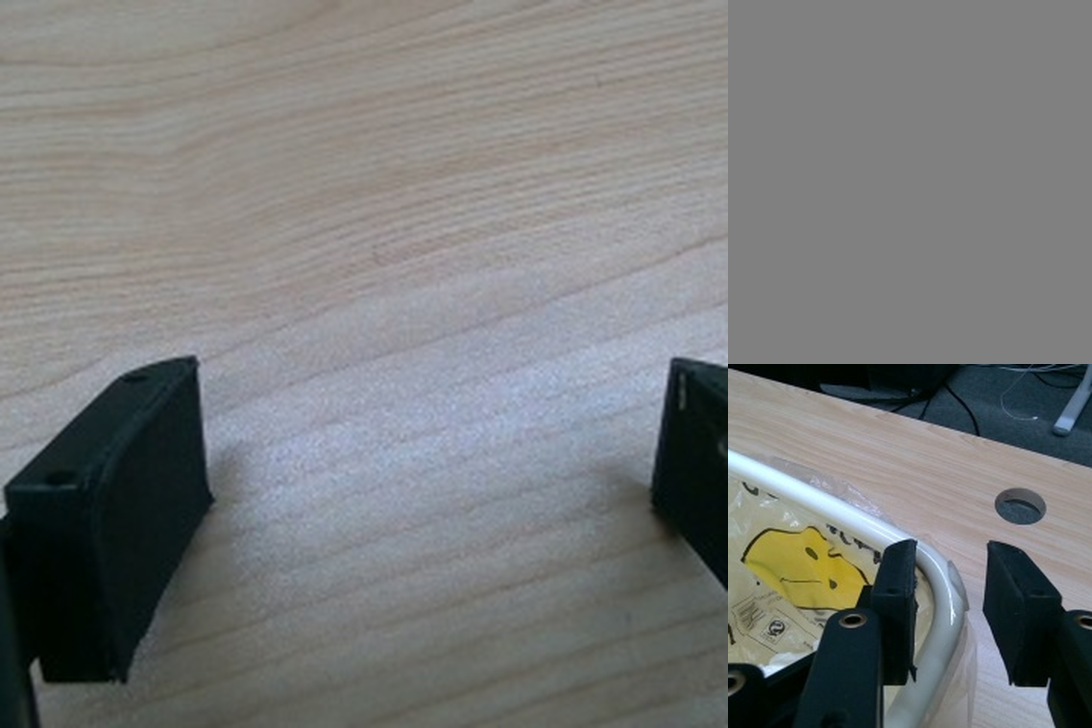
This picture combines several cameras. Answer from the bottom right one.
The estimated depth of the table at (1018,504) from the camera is 329 mm.
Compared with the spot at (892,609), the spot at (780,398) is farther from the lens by 414 mm.
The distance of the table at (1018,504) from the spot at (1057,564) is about 77 mm.
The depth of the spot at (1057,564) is 282 mm.
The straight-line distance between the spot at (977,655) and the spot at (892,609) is 192 mm.
